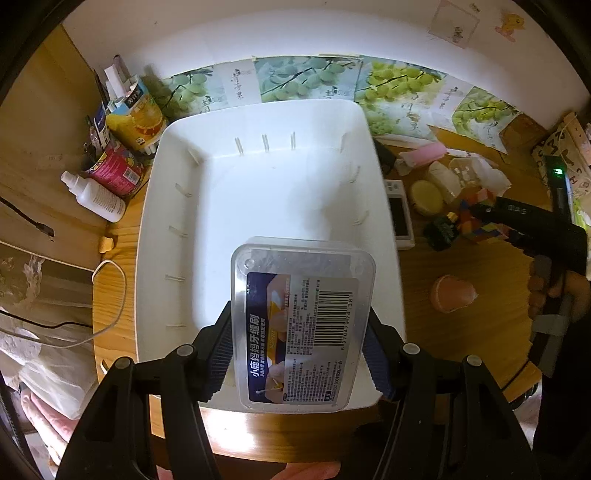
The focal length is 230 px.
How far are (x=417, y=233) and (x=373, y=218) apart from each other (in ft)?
0.314

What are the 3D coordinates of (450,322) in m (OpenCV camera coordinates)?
(0.204, 0.100, 0.238)

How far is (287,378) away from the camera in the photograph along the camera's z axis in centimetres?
9.0

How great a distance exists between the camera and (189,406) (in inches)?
1.85

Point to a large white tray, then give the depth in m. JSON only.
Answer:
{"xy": [177, 236], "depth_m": 0.257}

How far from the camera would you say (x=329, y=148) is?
29.7 centimetres

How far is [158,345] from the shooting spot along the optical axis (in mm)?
189

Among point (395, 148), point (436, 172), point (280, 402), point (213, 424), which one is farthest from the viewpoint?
point (395, 148)

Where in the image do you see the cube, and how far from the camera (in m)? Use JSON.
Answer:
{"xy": [477, 218], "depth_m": 0.217}

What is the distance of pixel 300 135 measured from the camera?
276 millimetres

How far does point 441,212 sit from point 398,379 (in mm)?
291

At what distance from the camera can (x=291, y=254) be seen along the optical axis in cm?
8.7

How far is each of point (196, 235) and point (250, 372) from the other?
227 millimetres

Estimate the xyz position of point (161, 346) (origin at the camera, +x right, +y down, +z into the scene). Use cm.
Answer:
(-14.3, 10.5, 19.3)

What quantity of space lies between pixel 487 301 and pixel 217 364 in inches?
14.01

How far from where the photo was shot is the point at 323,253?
88 mm

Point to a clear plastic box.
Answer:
(301, 325)

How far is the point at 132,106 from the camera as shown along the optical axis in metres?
0.211

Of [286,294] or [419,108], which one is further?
[419,108]

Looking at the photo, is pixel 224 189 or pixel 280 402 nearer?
pixel 280 402
